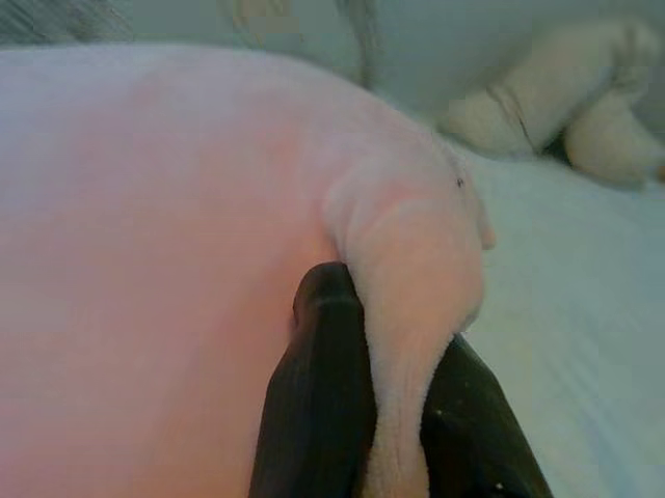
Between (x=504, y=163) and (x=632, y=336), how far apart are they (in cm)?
44.4

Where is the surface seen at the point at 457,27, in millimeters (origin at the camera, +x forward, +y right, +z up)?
(958, 282, 495)

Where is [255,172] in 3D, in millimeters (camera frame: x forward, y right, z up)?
(130, -24, 22)

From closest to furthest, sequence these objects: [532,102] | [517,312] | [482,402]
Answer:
[482,402] < [517,312] < [532,102]

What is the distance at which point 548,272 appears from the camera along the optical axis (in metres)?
0.563

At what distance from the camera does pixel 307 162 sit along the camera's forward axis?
129mm

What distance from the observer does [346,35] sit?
882 mm

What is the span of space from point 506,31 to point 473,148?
288mm

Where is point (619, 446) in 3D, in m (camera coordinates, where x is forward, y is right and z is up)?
(0.373, 0.252, -0.178)

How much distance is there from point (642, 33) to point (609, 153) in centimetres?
22.5

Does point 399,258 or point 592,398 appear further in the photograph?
point 592,398

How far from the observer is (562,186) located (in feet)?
2.678

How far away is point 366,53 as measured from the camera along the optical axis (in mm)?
1041

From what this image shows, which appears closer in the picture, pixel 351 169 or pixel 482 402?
pixel 482 402

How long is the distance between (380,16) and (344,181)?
1.052 meters

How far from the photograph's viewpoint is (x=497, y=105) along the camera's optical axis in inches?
34.02

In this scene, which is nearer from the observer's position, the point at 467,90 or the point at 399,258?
the point at 399,258

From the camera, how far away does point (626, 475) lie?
35.2cm

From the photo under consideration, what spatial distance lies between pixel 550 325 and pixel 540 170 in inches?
18.64

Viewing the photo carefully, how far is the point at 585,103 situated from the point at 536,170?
0.550 feet

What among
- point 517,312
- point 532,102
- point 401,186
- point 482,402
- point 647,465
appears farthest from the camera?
point 532,102

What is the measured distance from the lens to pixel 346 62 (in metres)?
0.895

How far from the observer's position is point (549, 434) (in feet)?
1.212
